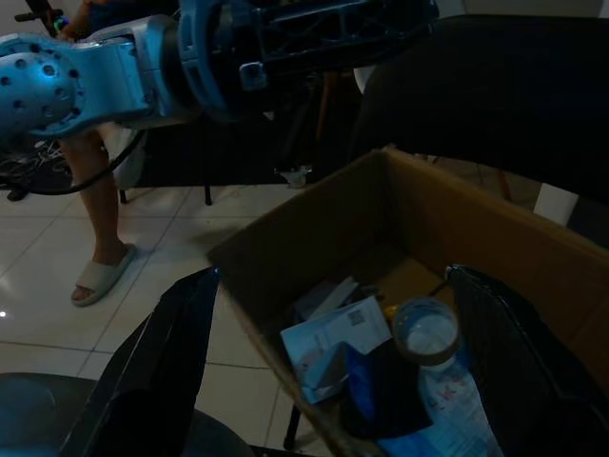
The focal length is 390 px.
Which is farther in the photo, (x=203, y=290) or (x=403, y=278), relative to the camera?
(x=403, y=278)

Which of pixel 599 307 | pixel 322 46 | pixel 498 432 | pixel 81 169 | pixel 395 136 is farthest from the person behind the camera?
pixel 81 169

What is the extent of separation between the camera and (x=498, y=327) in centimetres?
8.4

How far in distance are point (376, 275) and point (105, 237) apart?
98.1 cm

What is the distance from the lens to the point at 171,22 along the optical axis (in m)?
0.199

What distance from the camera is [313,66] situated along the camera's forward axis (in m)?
0.171

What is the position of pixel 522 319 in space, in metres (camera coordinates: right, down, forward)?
(0.046, 0.020, 0.080)

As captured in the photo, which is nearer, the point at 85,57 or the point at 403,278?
the point at 85,57

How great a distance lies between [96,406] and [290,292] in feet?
1.442

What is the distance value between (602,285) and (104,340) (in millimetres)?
1094

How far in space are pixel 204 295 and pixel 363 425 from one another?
321 mm

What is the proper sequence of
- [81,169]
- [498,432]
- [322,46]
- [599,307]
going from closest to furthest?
[498,432] → [322,46] → [599,307] → [81,169]

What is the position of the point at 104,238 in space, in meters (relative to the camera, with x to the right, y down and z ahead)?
(-0.621, 0.053, 1.192)

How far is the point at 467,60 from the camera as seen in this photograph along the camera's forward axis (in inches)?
16.98

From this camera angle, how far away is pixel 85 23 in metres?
1.111

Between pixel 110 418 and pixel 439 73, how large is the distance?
1.557 feet

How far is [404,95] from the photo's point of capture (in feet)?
1.544

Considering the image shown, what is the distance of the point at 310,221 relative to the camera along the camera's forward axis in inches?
18.22

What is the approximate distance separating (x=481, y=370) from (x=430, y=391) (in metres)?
0.315

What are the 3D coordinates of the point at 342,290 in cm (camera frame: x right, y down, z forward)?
(4.8, 8.7, 48.4)

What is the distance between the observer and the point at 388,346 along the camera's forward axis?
413 millimetres

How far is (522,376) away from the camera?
74 mm
